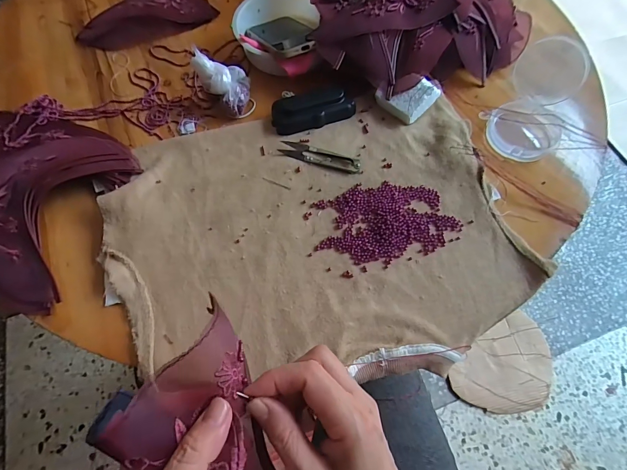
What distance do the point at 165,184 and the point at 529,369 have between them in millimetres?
1083

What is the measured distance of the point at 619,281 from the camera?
1090 millimetres

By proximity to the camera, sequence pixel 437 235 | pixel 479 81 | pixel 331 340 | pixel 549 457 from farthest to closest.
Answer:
pixel 549 457 → pixel 479 81 → pixel 437 235 → pixel 331 340

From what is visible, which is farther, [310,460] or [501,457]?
[501,457]

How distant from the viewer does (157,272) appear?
0.369 m

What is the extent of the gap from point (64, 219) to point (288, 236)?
0.267 meters

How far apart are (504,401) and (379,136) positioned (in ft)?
2.897

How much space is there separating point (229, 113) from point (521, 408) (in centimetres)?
103.5

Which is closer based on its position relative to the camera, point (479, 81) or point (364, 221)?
point (364, 221)

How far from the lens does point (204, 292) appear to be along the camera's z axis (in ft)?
1.191

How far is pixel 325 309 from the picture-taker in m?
0.350

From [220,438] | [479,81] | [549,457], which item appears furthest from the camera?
[549,457]

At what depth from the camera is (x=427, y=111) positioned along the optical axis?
460 millimetres

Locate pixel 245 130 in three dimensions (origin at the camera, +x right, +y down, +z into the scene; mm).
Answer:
(-90, -138, 454)

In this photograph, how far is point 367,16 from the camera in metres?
0.437

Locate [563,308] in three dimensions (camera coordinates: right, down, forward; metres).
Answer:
(0.775, 0.229, 1.065)

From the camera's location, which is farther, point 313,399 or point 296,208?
point 296,208

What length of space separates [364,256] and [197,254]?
18.5 cm

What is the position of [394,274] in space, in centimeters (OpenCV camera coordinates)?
(8.7, 4.2, 36.9)

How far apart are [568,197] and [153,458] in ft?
1.594

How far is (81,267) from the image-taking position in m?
0.384

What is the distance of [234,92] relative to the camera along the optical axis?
44.6cm

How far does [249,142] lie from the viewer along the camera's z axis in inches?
17.46
